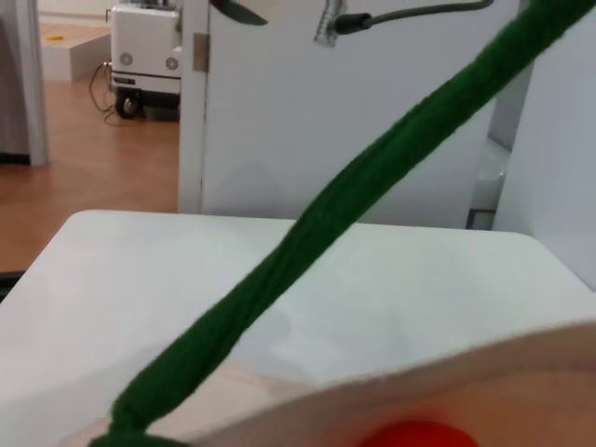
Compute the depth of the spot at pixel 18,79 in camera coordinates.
Its depth is about 111.0 inches.
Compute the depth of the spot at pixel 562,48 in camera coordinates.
Its depth is about 26.9 inches.
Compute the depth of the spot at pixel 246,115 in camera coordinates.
Its depth is about 28.2 inches.
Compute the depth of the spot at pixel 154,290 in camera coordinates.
Its depth is about 21.5 inches.
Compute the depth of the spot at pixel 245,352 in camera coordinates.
Its depth is about 18.1 inches.
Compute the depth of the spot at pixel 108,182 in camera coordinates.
Its depth is about 107.9 inches.
